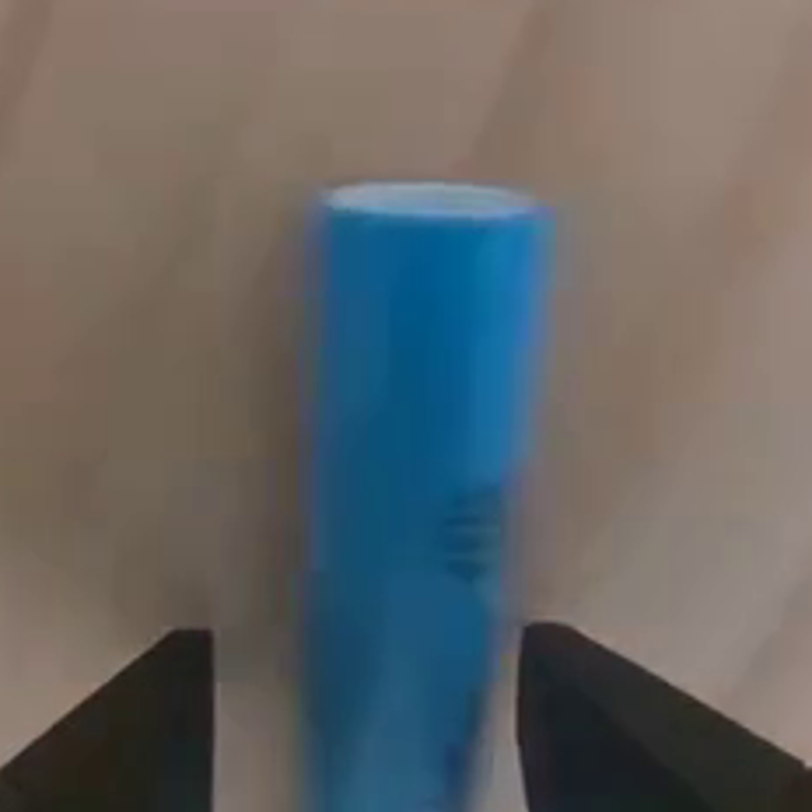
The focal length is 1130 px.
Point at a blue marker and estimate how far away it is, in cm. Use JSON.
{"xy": [428, 267], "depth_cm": 9.1}
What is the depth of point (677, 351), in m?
0.11
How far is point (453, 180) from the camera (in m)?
0.10
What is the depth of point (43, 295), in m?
0.10
